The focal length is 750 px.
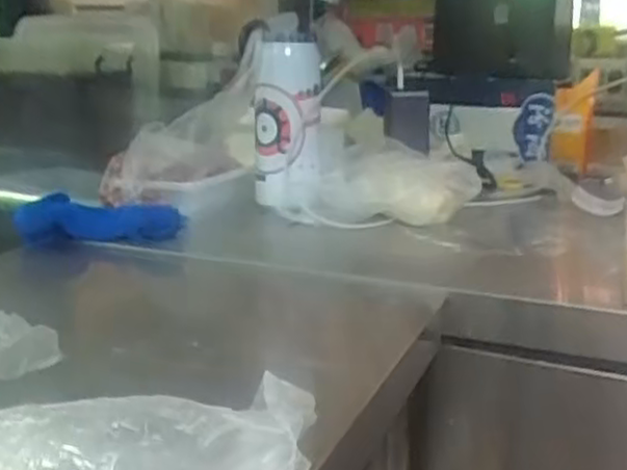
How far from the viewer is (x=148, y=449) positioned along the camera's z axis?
0.25 metres

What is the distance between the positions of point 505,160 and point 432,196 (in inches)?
10.16

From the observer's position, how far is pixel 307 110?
804mm

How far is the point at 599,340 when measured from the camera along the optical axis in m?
0.55

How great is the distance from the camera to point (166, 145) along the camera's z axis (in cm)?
78.4

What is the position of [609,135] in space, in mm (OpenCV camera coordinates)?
(408, -137, 1031)

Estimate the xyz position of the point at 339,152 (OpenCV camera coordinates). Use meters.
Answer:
(0.029, -0.092, 0.836)

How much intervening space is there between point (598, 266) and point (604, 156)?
44.5 cm

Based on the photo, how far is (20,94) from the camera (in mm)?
1044

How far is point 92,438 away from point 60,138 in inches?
36.36

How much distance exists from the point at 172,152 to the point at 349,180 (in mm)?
189

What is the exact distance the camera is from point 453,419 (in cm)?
66.3

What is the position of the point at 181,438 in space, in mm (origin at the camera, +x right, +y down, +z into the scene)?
(-45, 69, 254)

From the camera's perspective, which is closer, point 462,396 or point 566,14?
point 462,396

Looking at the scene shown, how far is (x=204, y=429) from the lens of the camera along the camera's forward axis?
0.26 meters

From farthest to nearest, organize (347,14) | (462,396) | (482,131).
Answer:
(347,14) → (482,131) → (462,396)

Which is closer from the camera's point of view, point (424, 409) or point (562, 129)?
point (424, 409)

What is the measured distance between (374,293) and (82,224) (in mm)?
306

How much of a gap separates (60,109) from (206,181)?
341mm

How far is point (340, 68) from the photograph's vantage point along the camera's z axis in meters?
1.12

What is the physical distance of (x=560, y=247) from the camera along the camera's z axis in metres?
0.69

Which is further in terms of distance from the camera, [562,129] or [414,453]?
[562,129]

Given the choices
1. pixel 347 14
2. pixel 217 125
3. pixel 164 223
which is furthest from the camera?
pixel 347 14
